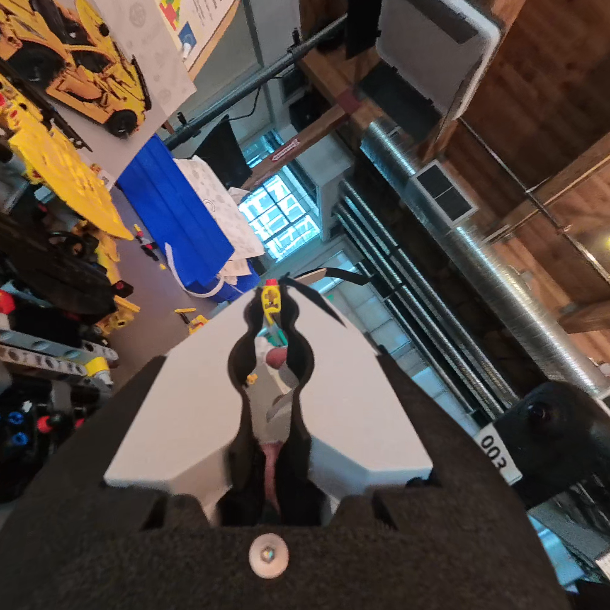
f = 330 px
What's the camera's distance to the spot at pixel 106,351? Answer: Maybe 16.9 cm.
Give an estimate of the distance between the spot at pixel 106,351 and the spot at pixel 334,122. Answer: 515.1 cm or so.
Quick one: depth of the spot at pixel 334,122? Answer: About 468.5 cm from the camera.
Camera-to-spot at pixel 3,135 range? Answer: It's roughly 15.7 cm from the lens.
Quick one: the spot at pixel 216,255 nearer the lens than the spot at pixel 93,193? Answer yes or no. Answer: no
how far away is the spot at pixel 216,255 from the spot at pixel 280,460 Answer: approx 41.1 cm
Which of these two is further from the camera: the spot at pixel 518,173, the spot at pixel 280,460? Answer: the spot at pixel 518,173
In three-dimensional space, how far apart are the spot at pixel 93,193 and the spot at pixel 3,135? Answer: I'd say 4.4 cm.
